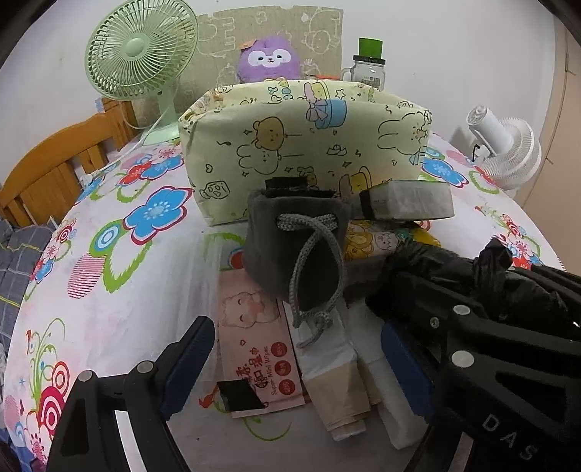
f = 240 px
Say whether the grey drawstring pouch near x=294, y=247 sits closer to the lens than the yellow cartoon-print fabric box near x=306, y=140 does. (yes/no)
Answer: yes
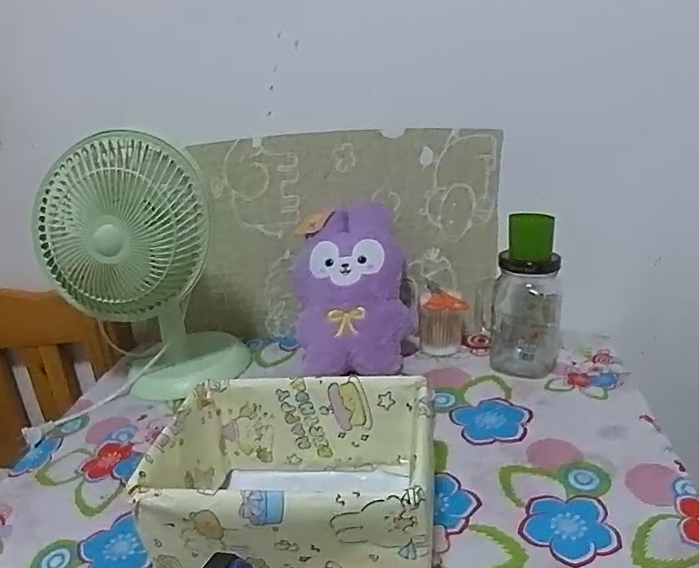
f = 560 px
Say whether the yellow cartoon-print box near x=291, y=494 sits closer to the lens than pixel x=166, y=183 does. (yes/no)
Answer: yes
